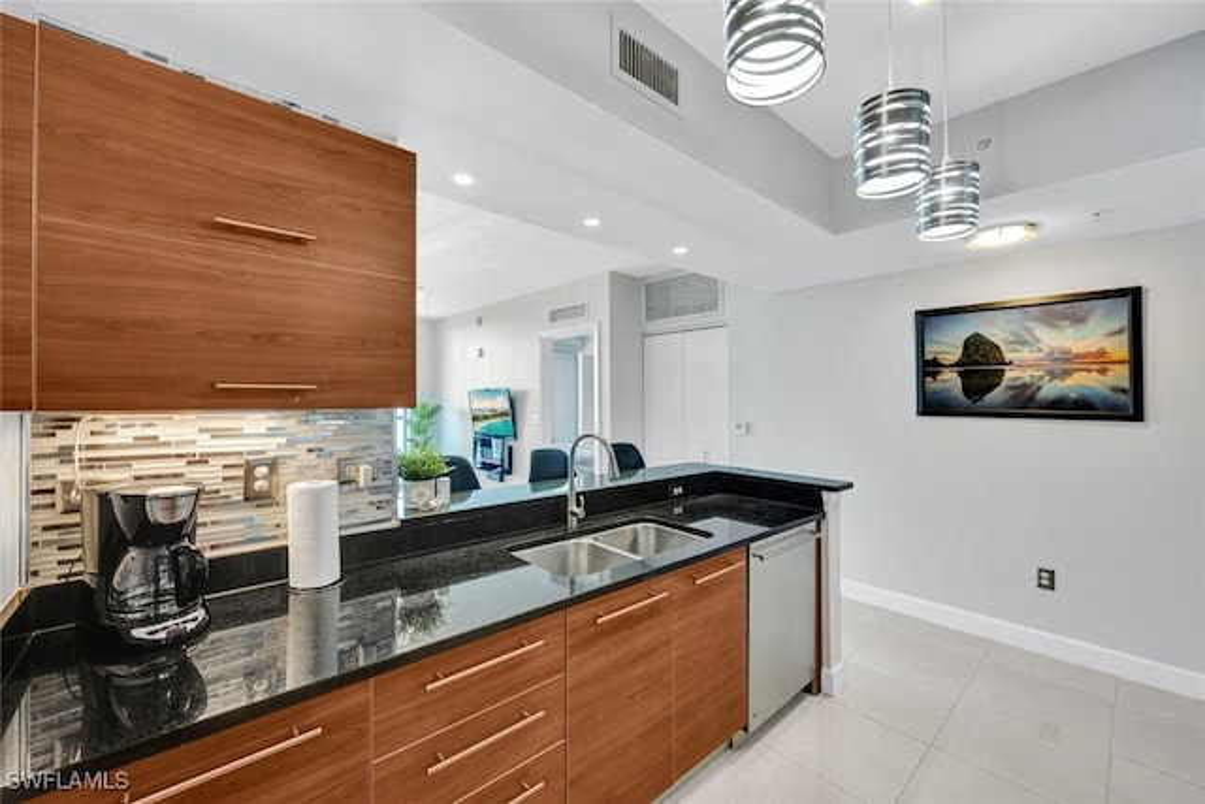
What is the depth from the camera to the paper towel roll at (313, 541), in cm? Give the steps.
Edges: (311, 479), (315, 589)
Real size across the line of sight ≈ 31.6 cm
Size in the image = √((315 − 311)² + (589 − 479)²) = 110 px
Focal length ≈ 500 px
Depth = focal length × real size ÷ size in the image = 500 × 31.6 ÷ 110 = 143.6 cm
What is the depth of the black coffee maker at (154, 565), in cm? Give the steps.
Edges: (145, 485), (145, 645)
Real size across the line of sight ≈ 36.8 cm
Size in the image = 645 − 485 = 160 px
Depth = focal length × real size ÷ size in the image = 500 × 36.8 ÷ 160 = 115.0 cm
